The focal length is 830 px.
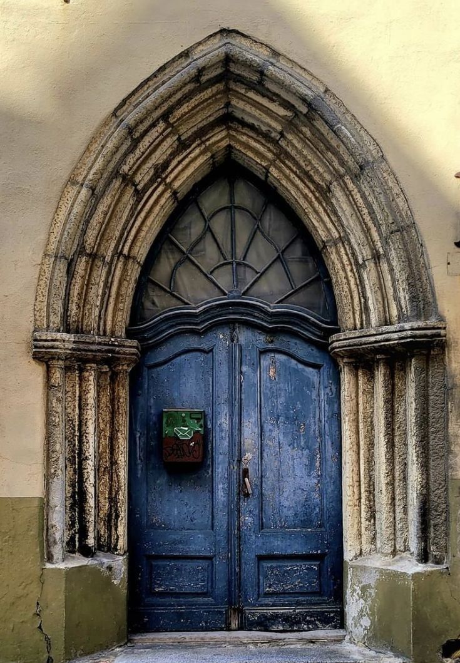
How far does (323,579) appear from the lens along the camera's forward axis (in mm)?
5207

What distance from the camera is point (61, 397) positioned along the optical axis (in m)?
4.80

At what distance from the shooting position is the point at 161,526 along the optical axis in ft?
17.1

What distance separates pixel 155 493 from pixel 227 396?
2.49ft

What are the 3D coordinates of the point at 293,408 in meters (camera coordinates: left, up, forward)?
(-0.40, -0.49, 5.28)

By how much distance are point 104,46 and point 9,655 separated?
359 centimetres

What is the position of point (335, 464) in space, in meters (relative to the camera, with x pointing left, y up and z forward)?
(-0.67, -0.84, 5.25)

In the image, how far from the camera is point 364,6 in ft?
16.4

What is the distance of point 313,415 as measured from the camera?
5.27m

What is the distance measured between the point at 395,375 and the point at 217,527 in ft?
4.80

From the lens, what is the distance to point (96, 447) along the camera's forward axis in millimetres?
4914

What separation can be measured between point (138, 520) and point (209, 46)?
2.95 meters

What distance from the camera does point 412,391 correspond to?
15.8ft

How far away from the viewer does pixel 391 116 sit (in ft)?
16.3

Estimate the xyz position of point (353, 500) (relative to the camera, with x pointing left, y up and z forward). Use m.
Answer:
(-0.75, -1.03, 5.06)

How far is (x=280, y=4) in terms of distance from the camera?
504cm

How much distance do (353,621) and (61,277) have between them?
270 centimetres

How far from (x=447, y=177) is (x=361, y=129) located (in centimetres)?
59
